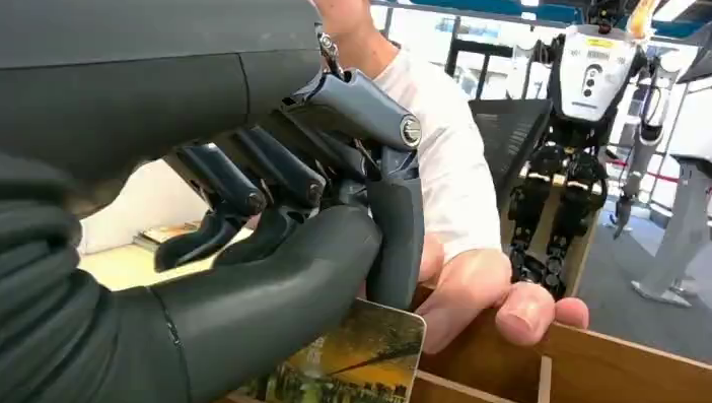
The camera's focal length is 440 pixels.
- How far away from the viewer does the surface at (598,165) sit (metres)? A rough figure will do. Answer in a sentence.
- Seen from the camera, the surface at (598,165) lies at a depth of 1.8 meters.
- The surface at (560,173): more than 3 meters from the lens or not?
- nope
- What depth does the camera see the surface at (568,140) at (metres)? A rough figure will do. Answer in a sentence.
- The surface at (568,140) lies at roughly 1.8 meters from the camera.
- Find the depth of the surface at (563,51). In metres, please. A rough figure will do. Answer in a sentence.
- The surface at (563,51) sits 1.7 meters from the camera.
